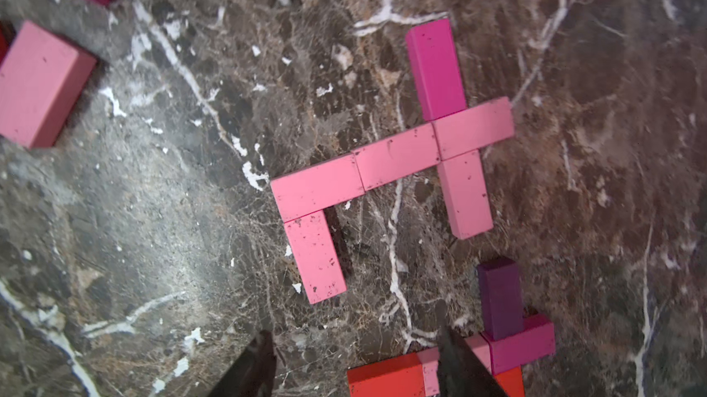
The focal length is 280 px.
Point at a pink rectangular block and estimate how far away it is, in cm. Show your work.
Position in the image: (404, 154)
Opposite edges: (358, 171), (436, 142)
Apparent size = √((436 − 358)² + (171 − 142)²) = 83 px
Real size ≈ 6.0 cm
Depth = focal length × real size ÷ apparent size = 280 × 6.0 ÷ 83 = 20.2 cm
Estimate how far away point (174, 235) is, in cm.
19.6
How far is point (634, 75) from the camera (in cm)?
24.3
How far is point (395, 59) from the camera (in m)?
0.206
